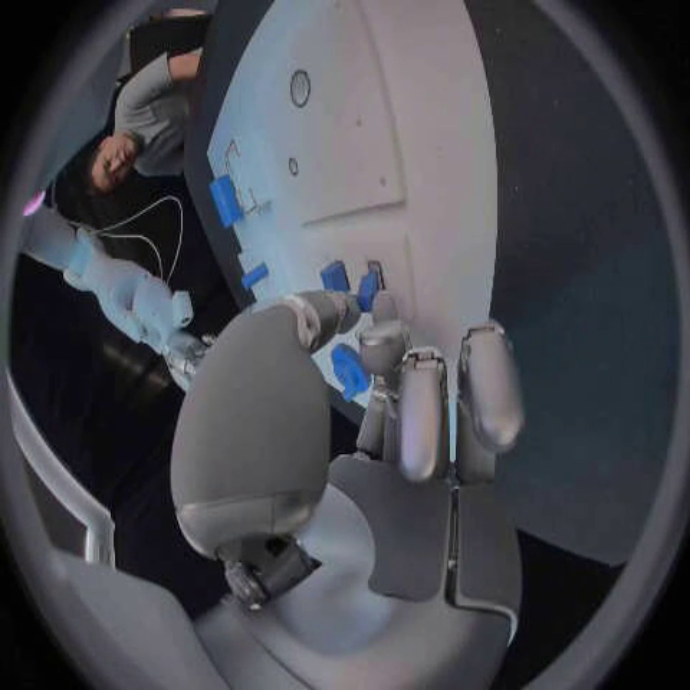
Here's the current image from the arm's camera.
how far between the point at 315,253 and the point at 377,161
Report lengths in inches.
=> About 3.8in
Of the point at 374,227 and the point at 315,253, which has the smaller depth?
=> The point at 374,227
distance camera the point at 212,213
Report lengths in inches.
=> About 13.7in
